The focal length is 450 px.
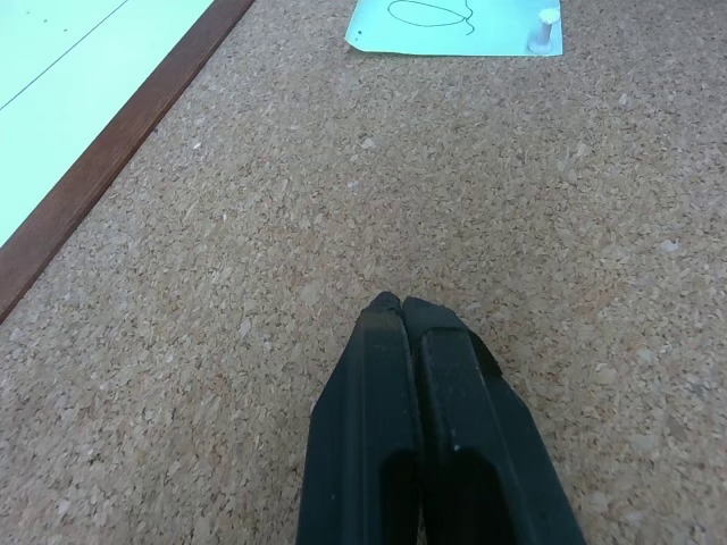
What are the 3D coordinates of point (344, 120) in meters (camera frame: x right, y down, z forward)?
(-0.006, -0.049, 0.142)

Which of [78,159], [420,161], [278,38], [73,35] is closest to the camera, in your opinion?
[420,161]

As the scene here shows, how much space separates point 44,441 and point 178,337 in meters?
0.037

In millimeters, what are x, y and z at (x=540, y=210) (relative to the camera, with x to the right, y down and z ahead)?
(45, -16, 114)

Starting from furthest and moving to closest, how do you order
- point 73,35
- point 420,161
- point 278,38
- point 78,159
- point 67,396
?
point 73,35 > point 278,38 > point 78,159 > point 420,161 > point 67,396

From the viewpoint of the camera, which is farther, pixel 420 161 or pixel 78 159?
pixel 78 159

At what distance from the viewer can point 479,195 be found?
11.9cm

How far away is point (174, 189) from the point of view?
138mm

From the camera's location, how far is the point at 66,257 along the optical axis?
0.130m

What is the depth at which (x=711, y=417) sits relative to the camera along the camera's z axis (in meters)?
0.084

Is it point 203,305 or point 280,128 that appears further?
point 280,128

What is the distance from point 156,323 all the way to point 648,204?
12.7 centimetres

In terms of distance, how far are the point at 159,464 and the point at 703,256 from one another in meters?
0.130

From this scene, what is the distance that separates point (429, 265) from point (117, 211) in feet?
0.318

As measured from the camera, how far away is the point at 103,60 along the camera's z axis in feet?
0.672

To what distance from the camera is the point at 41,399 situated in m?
0.107

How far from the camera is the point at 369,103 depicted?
0.474ft

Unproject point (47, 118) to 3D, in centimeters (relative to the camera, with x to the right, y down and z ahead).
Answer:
(-13.4, -6.6, 18.7)

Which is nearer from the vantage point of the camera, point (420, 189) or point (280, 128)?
point (420, 189)

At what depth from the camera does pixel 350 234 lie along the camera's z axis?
0.119 m

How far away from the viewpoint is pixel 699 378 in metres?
0.088

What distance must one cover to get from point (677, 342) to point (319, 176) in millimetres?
98

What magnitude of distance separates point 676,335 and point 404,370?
0.064 m
